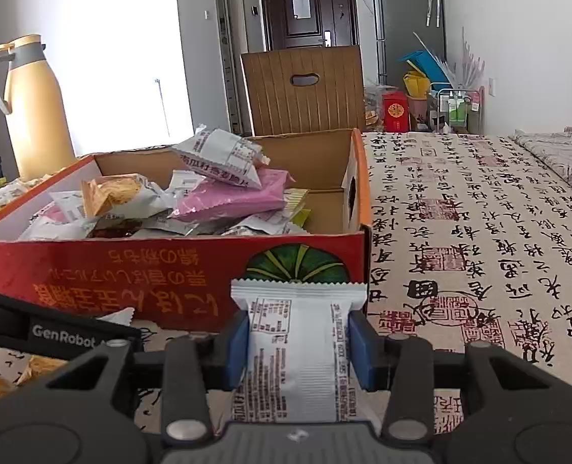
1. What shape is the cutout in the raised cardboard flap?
Oval
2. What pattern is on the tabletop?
The pale tabletop is covered in dark, irregular squiggly markings.
3. Which is at a greater distance from the camera, point (105, 183) or point (458, 278)?
point (105, 183)
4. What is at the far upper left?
It is a yellowish jug with a handle, like a thermos.
